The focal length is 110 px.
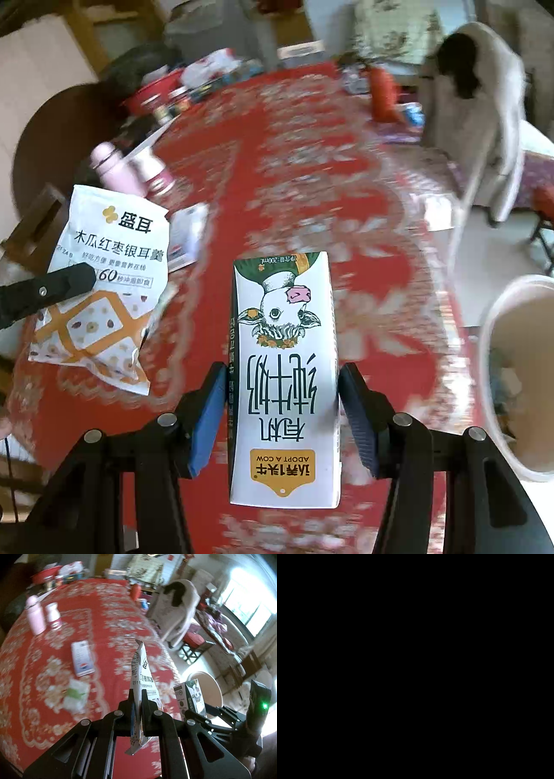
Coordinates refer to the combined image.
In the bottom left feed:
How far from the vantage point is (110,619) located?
429mm

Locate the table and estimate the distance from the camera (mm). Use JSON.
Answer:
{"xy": [110, 606], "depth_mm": 506}

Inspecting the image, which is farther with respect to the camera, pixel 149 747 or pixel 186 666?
pixel 186 666

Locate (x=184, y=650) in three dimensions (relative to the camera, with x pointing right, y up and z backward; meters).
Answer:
(0.758, 0.277, -1.588)

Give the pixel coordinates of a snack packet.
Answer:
(142, 675)

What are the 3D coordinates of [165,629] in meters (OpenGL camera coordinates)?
(0.260, 0.342, -0.900)

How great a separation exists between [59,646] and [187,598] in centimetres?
82.3

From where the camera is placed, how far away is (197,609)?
2433 millimetres

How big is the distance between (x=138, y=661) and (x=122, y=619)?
392 mm

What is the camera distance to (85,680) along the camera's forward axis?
258mm

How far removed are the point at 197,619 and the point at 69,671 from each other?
108.83 inches

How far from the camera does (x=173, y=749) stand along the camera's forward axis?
4.1cm

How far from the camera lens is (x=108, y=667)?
0.298 metres

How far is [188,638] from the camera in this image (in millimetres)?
1383

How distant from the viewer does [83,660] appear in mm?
266

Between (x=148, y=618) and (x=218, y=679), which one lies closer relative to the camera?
(x=148, y=618)

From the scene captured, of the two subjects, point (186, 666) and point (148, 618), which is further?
point (186, 666)

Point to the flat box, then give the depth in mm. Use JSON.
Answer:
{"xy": [83, 658], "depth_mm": 268}

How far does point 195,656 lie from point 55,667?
1.818 metres

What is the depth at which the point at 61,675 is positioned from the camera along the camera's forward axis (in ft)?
0.793
